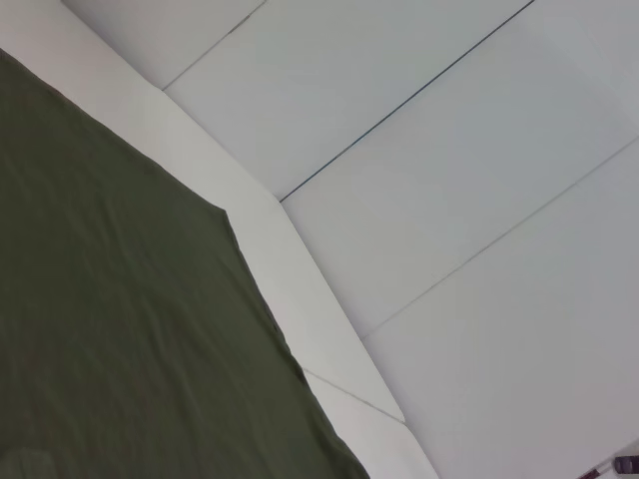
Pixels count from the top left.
(1) I want to know how far the surface at x=404, y=439 is from the camera.
a. 93.4 centimeters b. 43.8 centimeters c. 136.3 centimeters d. 64.0 centimeters
Solution: a
(2) I want to know how far the surface at x=79, y=253 is from the camera.
a. 20.6 centimeters b. 4.5 centimeters c. 44.0 centimeters d. 9.7 centimeters
Solution: c
(3) I want to know how far the surface at x=298, y=460 is from the camera.
a. 28.6 centimeters b. 8.3 centimeters c. 53.2 centimeters d. 15.4 centimeters
Solution: c
(4) I want to know how far the surface at x=328, y=141 is from the camera.
a. 74.3 centimeters b. 129.8 centimeters
Solution: b
(5) I want to know how far the surface at x=477, y=396 is from the camera.
a. 141.8 centimeters b. 99.5 centimeters c. 202.2 centimeters
Solution: b
(6) I want to know how far the surface at x=502, y=95 is from the camera.
a. 293.8 centimeters b. 121.4 centimeters c. 78.1 centimeters d. 188.9 centimeters
Solution: b
